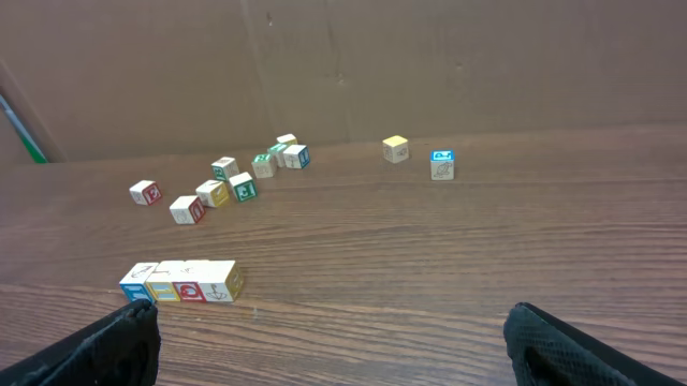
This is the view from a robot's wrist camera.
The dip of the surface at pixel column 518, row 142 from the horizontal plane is 0°.
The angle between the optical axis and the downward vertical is 59°.
